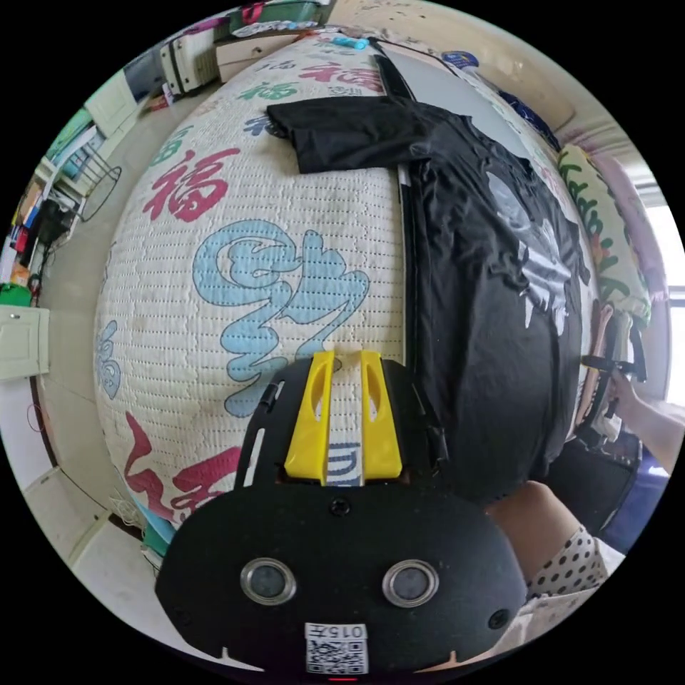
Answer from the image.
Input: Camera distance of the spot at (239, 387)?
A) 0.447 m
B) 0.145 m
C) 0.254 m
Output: B) 0.145 m
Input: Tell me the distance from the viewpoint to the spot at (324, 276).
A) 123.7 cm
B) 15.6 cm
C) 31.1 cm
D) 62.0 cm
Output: B) 15.6 cm
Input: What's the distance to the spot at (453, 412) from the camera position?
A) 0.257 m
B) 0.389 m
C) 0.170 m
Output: C) 0.170 m
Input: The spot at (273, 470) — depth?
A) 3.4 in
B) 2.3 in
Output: B) 2.3 in
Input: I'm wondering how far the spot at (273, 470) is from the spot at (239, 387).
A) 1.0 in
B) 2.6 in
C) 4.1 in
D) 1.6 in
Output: C) 4.1 in
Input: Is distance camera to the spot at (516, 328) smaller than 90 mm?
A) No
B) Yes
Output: A) No
